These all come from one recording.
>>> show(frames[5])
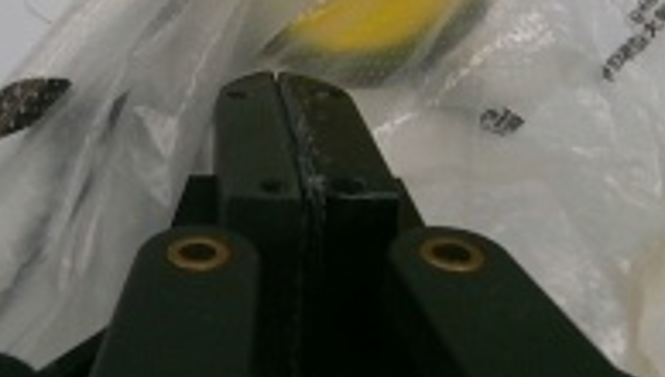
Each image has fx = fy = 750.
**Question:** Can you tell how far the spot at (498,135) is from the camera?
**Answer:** 12 cm

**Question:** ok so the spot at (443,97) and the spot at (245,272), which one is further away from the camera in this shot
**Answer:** the spot at (443,97)

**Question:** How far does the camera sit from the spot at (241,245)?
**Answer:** 8 cm

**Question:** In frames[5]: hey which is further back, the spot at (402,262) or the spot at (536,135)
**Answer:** the spot at (536,135)

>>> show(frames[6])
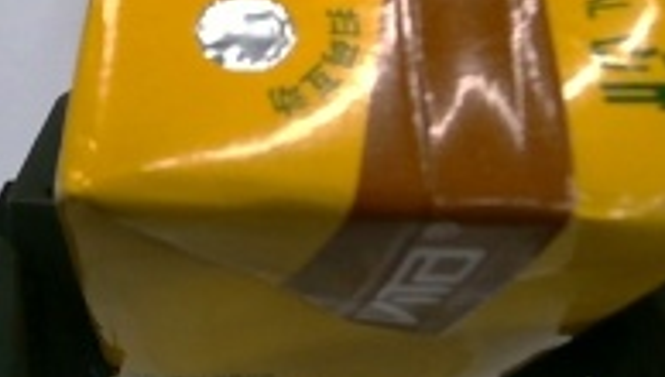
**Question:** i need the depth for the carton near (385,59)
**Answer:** 6 cm

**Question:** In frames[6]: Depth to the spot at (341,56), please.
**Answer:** 5 cm

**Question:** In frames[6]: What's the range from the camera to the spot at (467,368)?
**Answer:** 8 cm

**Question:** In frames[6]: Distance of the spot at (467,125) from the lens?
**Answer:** 5 cm

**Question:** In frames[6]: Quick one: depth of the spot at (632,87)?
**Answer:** 6 cm

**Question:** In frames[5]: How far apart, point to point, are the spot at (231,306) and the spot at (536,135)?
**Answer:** 7 cm

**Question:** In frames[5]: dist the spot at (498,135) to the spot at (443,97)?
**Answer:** 1 cm

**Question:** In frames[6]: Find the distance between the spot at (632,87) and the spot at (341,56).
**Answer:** 2 cm

